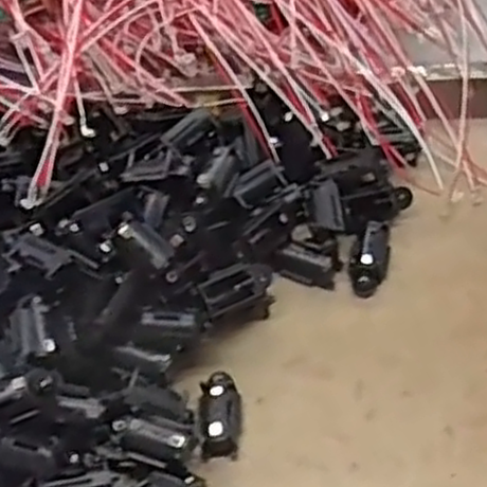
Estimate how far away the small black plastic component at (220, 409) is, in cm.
33.5
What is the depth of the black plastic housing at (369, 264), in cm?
37.2
